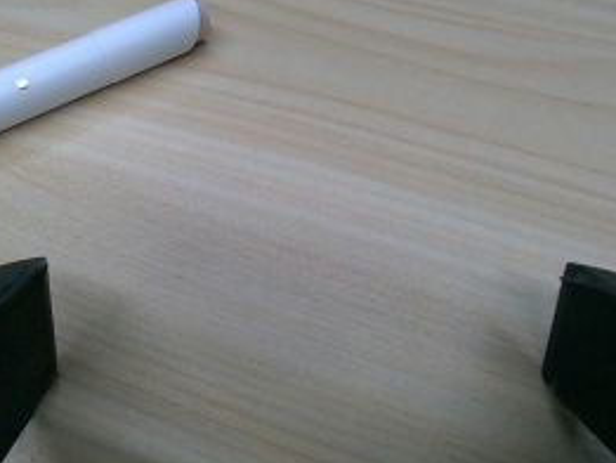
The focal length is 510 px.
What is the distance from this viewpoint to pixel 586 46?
14.7 cm

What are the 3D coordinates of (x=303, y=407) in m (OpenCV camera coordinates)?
(-0.001, 0.032, 0.094)

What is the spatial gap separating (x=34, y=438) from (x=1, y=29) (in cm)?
10.9

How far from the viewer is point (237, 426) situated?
0.091 meters

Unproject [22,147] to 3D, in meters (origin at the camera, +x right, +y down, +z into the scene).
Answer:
(-0.068, -0.020, 0.114)

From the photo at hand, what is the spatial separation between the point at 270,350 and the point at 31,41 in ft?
0.345

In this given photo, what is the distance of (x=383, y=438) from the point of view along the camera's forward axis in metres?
0.093

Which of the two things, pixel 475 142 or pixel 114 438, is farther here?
pixel 475 142

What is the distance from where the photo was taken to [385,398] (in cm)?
9.6

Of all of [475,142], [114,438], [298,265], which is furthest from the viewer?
[475,142]

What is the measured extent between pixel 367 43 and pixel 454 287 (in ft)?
0.232

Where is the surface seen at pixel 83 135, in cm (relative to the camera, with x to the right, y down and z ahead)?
(-5.4, -2.3, 11.8)

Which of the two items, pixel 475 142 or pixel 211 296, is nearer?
pixel 211 296

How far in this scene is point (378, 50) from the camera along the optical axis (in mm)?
140

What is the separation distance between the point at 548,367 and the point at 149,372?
74 millimetres

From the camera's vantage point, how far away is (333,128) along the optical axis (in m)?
0.126

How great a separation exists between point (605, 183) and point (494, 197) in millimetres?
27

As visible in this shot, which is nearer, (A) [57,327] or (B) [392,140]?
(A) [57,327]

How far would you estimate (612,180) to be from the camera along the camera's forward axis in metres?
0.126

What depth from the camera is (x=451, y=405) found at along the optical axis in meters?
0.097

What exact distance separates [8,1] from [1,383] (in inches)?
4.83

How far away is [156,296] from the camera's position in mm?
101

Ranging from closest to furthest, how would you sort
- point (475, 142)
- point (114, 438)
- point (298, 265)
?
point (114, 438), point (298, 265), point (475, 142)
